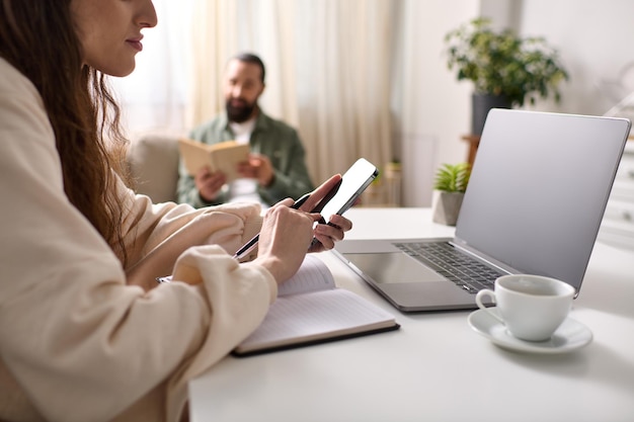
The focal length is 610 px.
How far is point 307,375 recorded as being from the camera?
621 millimetres

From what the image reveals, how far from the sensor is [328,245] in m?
1.02

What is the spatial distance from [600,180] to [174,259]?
2.19 feet

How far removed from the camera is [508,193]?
1061mm

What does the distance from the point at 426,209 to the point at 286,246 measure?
2.74ft

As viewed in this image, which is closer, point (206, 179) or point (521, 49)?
point (206, 179)

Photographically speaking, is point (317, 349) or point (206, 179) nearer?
point (317, 349)

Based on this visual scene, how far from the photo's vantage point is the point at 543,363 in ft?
2.17

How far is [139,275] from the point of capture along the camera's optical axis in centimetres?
96

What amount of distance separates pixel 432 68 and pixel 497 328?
293 centimetres

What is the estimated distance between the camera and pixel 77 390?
1.96 feet

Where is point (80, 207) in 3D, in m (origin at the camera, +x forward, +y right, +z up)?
(0.86, -0.34, 0.00)

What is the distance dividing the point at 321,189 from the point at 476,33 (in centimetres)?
195

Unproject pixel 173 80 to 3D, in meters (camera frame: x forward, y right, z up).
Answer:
(3.23, -0.76, 0.69)

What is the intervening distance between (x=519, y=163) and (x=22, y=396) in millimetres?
829

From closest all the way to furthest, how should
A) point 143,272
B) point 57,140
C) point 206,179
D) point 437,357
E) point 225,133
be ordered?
point 437,357 < point 57,140 < point 143,272 < point 206,179 < point 225,133

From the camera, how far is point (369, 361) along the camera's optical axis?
655mm

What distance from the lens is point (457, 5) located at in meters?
3.21

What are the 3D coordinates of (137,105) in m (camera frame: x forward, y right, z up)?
(3.16, -0.94, 0.55)

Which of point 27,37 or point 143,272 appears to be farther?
point 143,272

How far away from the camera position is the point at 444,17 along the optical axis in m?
3.33

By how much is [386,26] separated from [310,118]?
2.33 ft

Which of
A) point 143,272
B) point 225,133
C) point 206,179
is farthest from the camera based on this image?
point 225,133
